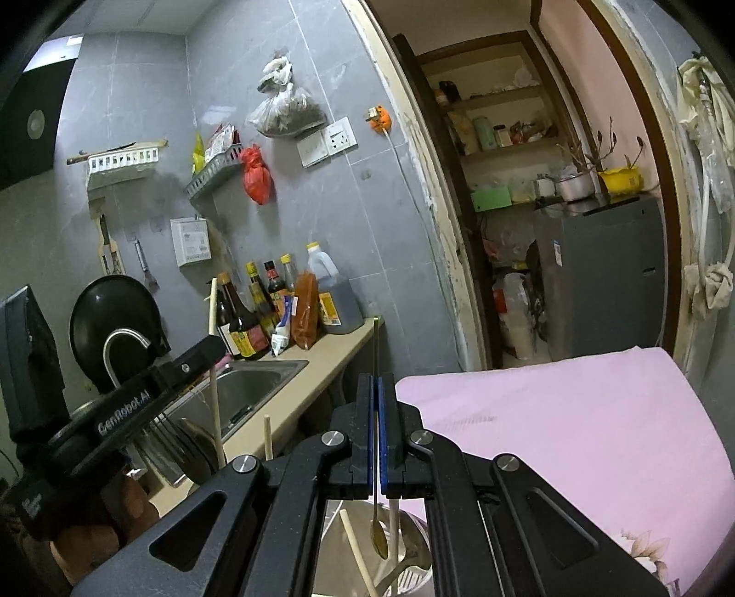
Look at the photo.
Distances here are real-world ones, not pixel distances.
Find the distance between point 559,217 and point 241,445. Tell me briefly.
distance from point 559,217 to point 241,445 is roughly 1130mm
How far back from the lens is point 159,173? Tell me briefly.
Point 159,173 lies at roughly 698mm from the camera.
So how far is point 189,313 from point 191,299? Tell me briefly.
Taking depth into account, point 189,313 and point 191,299 are 49mm apart.
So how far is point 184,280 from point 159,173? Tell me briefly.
The distance separating point 184,280 and point 159,173 is roughly 412mm.
